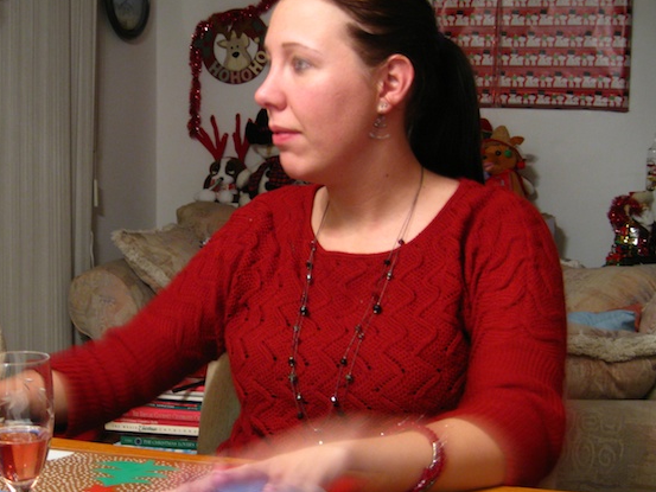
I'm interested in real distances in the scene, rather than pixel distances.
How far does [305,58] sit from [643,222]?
8.29 ft

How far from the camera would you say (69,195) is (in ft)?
11.6

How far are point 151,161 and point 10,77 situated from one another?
1195 mm

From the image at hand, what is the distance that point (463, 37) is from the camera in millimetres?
4068

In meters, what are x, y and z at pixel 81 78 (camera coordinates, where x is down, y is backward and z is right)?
(-0.60, -3.61, -0.88)

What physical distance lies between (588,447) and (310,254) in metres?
0.87

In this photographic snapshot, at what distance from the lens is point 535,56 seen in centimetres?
399

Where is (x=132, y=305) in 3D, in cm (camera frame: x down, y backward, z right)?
(20, -334, -65)

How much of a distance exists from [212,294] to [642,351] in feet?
3.56

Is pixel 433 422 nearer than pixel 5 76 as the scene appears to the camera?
Yes

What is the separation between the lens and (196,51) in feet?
14.1

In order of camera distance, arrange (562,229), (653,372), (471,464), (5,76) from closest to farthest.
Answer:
(471,464), (653,372), (5,76), (562,229)

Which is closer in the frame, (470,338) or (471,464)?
(471,464)

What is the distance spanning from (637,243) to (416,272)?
2.44m

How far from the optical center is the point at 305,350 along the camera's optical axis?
1335mm

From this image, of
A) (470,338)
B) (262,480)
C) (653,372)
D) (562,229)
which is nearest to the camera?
(262,480)

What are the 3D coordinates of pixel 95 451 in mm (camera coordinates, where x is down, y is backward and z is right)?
(225, -1105, -255)

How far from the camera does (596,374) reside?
2.13m

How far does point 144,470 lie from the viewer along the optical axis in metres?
1.04

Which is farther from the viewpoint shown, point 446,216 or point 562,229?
point 562,229

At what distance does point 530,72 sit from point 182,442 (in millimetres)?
2034

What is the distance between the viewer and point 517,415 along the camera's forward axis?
43.8 inches

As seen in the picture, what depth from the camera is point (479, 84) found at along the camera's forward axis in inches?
158
